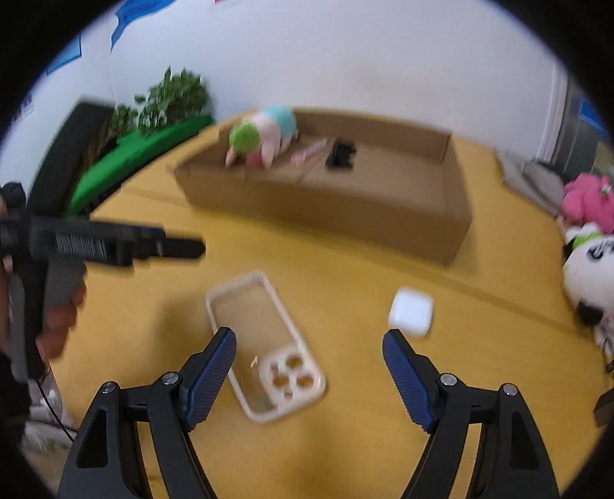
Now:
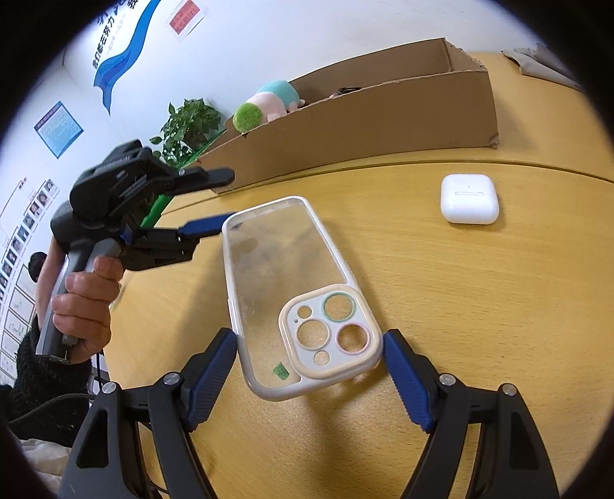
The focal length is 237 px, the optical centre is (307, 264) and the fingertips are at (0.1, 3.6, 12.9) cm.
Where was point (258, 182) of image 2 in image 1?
[232, 213]
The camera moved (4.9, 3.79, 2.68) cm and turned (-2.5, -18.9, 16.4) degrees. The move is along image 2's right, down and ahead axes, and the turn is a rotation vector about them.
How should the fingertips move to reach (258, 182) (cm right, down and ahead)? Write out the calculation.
In image 1: (232, 213)
Lens distortion: small
Without the rotation = (232, 213) rotated by (2.5, 18.9, -16.4) degrees = (299, 217)
Disparity in x = 299 - 258 = 41 px
Pixels from centre = 299 - 307 = -8 px
Depth = (focal length * move right - pixels from centre * move ahead) / disparity = (237 * 4.9 - (-8) * 2.68) / 41 = (1161.3 - (-21.44)) / 41 = 1182.74 / 41 = 28.8 cm
Right of the camera ≈ -6.3 cm
Down from the camera ≈ -10.6 cm
Offset = (right, down, depth) - fingertips = (-6.3, -10.6, 28.8) - (0.1, 3.6, 12.9) = (-6.4, -14.2, 15.9) cm
Between the fingers? no
